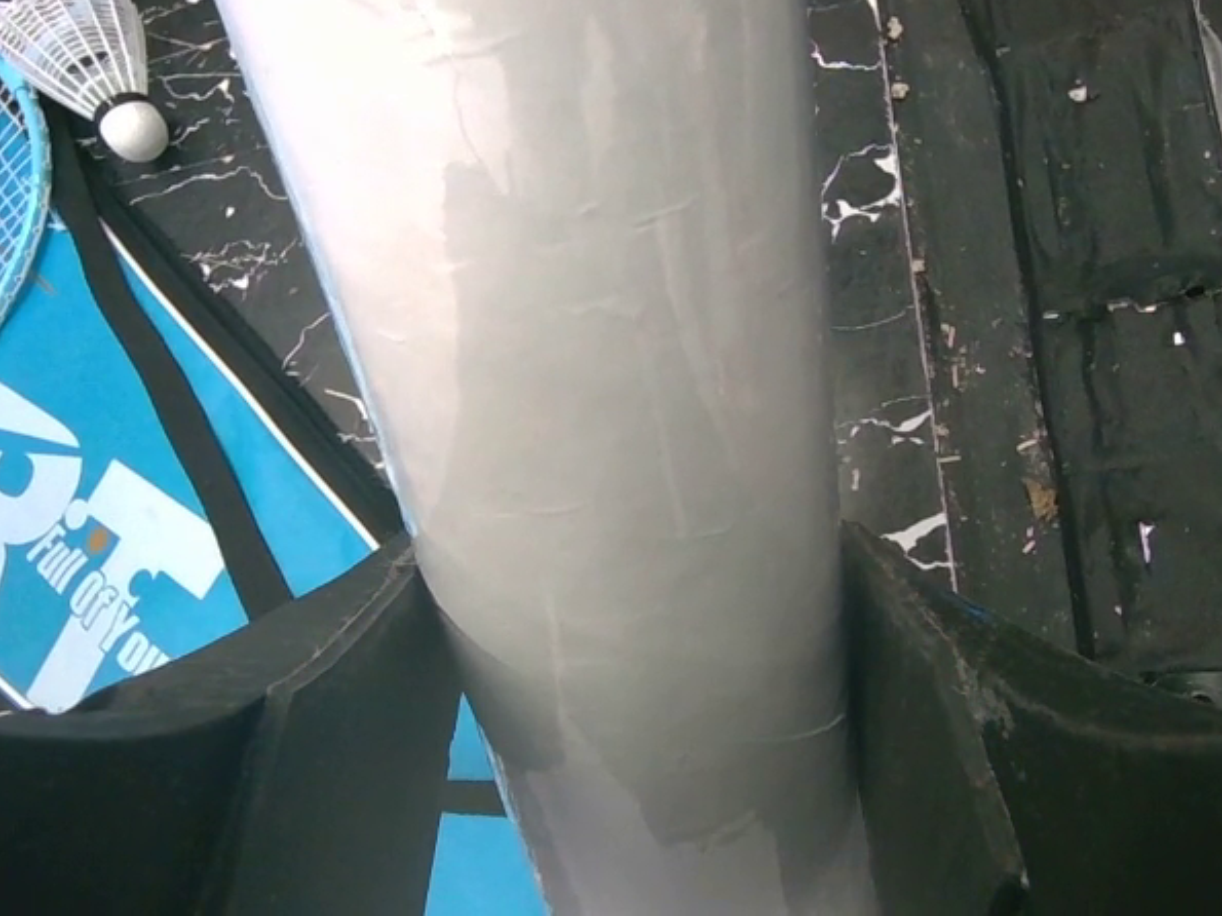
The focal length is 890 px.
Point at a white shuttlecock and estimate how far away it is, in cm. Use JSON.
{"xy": [68, 23], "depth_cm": 39.1}
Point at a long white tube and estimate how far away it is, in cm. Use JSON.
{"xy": [526, 89], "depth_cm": 7.4}
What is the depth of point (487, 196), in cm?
7.8
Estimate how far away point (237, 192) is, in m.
0.40
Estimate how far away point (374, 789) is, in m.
0.10
